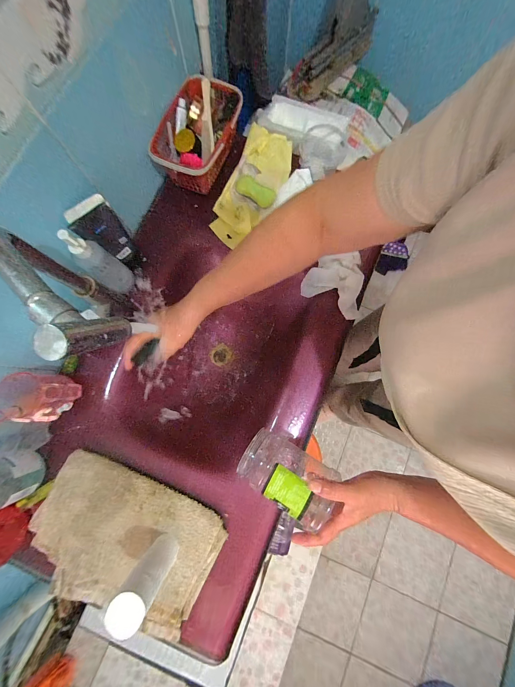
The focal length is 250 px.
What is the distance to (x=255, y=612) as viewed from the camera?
92.1 cm

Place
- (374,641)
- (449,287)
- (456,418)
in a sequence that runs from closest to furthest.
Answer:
(449,287), (456,418), (374,641)

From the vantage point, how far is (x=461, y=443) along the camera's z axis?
21.5cm

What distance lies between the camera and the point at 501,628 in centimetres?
112.4

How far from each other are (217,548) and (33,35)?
0.747m

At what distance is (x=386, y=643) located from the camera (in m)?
1.129

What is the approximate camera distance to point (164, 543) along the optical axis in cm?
43.6

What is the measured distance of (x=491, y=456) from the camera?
0.633 ft

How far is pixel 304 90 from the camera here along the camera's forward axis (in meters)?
0.682

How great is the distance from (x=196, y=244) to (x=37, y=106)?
0.319 m

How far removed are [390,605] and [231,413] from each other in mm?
1412

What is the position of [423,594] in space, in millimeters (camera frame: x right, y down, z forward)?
(802, 1207, 1184)

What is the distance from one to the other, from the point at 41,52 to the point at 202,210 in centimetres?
30.9

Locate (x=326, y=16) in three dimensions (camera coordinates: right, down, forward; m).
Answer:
(0.178, -0.849, 0.638)

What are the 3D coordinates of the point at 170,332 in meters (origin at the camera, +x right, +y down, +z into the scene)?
(-0.124, -0.016, 0.349)

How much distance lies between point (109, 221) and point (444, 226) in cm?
48.4

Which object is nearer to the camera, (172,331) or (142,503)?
(172,331)

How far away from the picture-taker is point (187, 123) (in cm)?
51.2

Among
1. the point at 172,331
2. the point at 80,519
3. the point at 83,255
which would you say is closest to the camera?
the point at 172,331

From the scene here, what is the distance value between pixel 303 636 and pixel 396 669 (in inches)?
17.17

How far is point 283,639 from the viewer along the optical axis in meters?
0.895

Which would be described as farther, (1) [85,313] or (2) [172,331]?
(1) [85,313]

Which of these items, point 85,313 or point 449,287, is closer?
point 449,287
